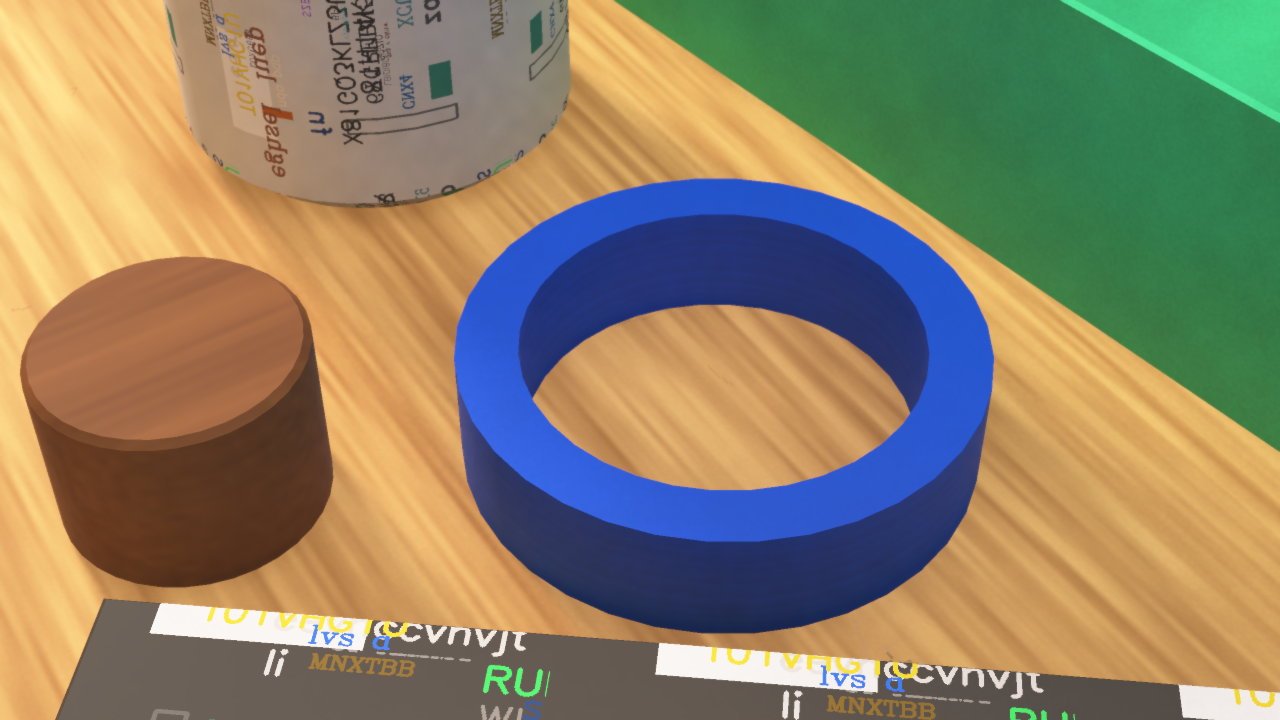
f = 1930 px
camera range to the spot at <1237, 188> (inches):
13.7
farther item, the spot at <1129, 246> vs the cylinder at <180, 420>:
spot at <1129, 246>
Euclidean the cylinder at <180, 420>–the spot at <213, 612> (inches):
1.9
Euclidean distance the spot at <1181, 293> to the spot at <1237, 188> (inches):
1.2
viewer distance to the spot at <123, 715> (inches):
10.8
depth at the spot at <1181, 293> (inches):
14.6
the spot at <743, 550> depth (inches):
12.7
